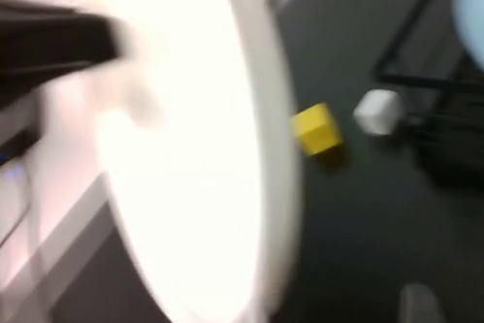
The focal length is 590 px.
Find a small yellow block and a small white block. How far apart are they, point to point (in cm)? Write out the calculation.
Small yellow block: pixel (317, 133), depth ~ 63.5 cm
Small white block: pixel (378, 113), depth ~ 60.9 cm
Offset across the image ~ 6.6 cm
Depth offset = 63.5 - 60.9 = 2.6 cm
Distance = sqrt(offset across the image**2 + depth offset**2) = sqrt(6.6**2 + 2.6**2) = 7.1 cm
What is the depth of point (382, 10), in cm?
73.2
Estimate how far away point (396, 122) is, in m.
0.619
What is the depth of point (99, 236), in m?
0.726
